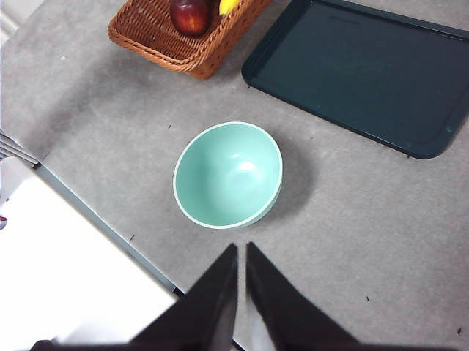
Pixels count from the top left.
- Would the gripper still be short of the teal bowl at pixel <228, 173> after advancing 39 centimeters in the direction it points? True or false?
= false
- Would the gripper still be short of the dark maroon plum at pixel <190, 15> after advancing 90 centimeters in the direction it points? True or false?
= false
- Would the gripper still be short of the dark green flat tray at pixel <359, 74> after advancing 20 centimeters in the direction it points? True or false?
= true
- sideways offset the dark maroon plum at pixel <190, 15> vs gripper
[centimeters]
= left by 7.1
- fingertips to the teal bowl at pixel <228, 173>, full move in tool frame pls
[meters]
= left by 0.015, then down by 0.072, then forward by 0.271
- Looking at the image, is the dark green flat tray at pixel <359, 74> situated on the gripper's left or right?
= right
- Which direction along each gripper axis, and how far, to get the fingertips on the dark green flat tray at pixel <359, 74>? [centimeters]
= right by 14.2, then up by 4.1, then forward by 30.9
